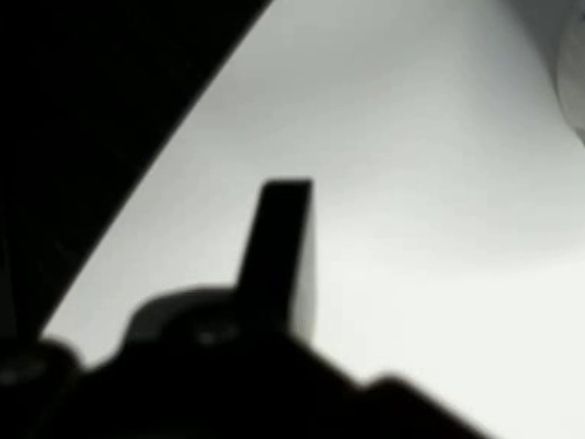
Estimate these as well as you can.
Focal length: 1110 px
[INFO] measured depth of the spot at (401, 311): 29.5 centimeters
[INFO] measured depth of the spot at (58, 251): 108.0 centimeters
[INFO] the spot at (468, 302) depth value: 29.5 centimeters
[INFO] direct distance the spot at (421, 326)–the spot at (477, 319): 1.5 centimeters
